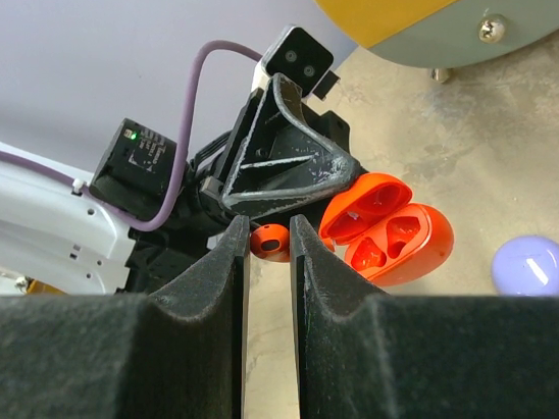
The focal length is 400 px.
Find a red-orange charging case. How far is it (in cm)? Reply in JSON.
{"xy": [400, 240], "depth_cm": 16.6}
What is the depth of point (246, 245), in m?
0.113
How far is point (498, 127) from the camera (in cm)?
35.1
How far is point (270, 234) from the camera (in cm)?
15.4
